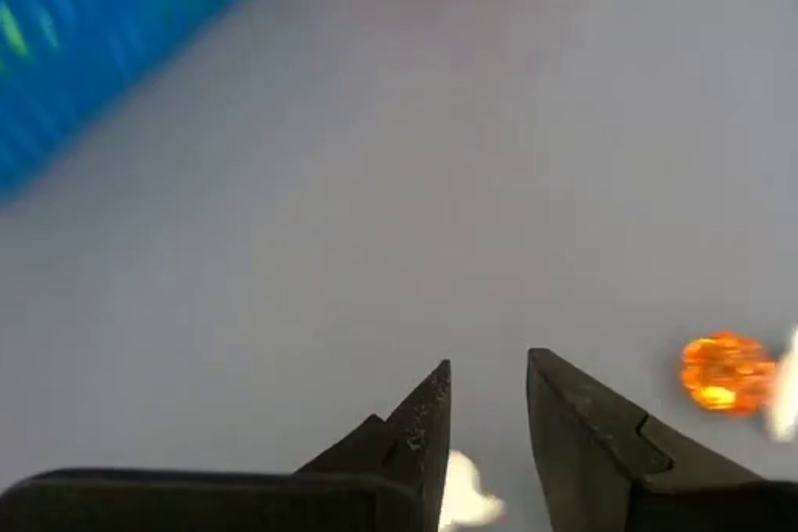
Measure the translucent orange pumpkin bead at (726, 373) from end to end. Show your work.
Physical size ≈ 2.3 cm
Edge pixels: (720, 410), (733, 335)
Size in the image = √((733 − 720)² + (410 − 335)²) = 76 px
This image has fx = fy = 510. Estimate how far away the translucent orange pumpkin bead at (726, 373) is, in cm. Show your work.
Depth = focal length × physical size / size in the image = 510 × 2.3 / 76 = 15.4 cm
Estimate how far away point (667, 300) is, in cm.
16.0
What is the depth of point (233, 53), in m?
0.176
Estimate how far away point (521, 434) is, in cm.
14.0
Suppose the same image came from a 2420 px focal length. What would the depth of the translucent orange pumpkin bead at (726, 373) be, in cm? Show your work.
Depth = focal length × physical size / size in the image = 2420 × 2.3 / 76 = 73.2 cm
